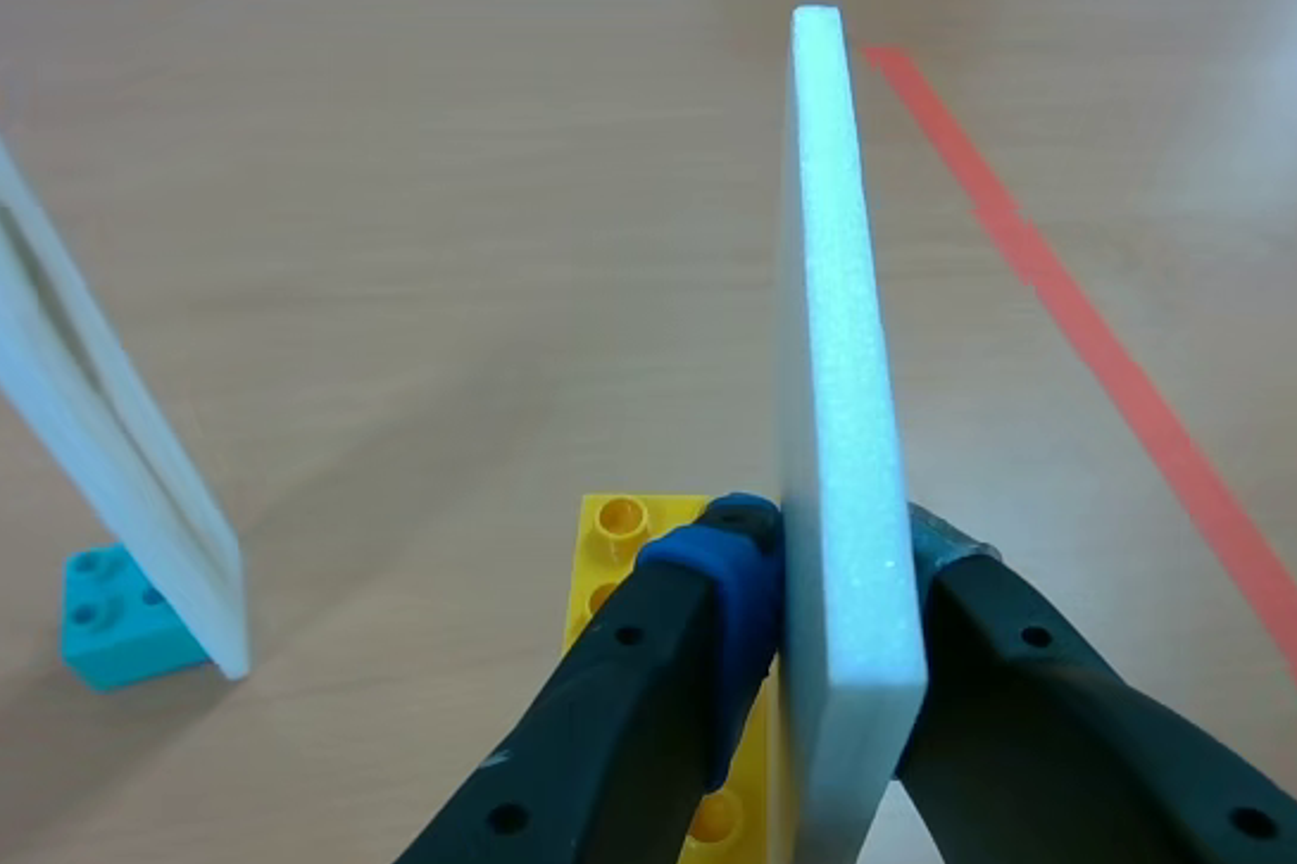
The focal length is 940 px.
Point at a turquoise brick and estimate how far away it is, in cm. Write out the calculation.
Pixel: (117, 612)
Endpoints: (64, 567), (152, 677)
Size in pixels = sqrt((152 - 64)^2 + (677 - 567)^2) = 141 px
Real size ≈ 3.5 cm
Distance from the camera = focal length * real size / size in pixels = 940 * 3.5 / 141 = 23.3 cm
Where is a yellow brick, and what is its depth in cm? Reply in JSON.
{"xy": [719, 862], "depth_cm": 12.9}
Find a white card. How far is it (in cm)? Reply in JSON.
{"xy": [838, 477], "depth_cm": 8.2}
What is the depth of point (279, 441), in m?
0.293
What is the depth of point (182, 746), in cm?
23.0
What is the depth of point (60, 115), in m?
0.395
